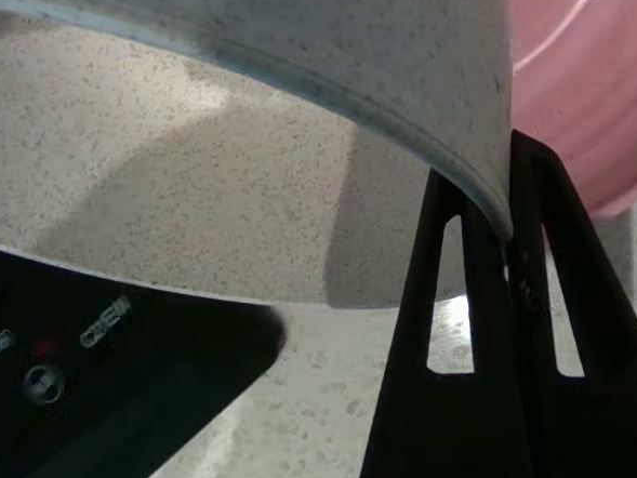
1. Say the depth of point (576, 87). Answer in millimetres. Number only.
159
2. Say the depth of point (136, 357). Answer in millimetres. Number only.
212
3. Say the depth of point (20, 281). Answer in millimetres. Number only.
216
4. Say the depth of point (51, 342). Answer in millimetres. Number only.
219
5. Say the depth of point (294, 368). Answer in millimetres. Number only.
205
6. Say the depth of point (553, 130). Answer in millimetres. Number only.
160
